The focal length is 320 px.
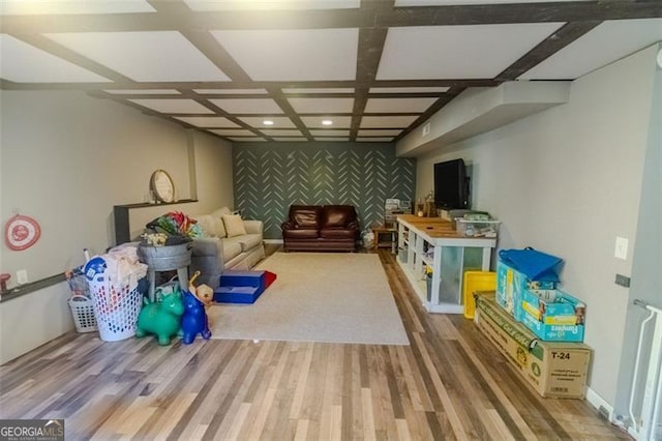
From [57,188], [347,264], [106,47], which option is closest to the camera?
[106,47]

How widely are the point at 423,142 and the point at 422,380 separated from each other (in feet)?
11.0

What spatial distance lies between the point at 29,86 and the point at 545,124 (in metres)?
4.21

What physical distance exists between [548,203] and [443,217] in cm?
243

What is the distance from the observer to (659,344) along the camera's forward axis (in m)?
1.72

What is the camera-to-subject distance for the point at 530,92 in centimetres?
244

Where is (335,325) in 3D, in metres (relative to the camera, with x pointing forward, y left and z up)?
(3.21, -0.05, -1.04)

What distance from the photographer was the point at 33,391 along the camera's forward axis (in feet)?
7.15

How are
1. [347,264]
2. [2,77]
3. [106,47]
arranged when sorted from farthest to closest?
[347,264] → [2,77] → [106,47]

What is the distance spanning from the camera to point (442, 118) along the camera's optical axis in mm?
3805

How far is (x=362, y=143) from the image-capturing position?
720 centimetres

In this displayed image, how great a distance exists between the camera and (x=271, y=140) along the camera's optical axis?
22.5ft

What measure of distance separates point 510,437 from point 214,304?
306 centimetres

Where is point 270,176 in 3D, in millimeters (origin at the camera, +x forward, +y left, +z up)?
(7414, 1389, 1009)

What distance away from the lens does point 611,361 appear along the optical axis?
1.99m

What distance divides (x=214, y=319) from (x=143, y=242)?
3.43ft

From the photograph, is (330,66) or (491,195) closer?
(330,66)

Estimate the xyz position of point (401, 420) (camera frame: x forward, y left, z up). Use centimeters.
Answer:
(193, -42, -120)

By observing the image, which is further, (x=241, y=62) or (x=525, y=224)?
(x=525, y=224)

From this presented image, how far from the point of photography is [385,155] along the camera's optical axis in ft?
23.8

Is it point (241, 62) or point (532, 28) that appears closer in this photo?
point (532, 28)

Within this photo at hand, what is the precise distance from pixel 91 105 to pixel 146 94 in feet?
2.05

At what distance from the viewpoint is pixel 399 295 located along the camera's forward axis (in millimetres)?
4102
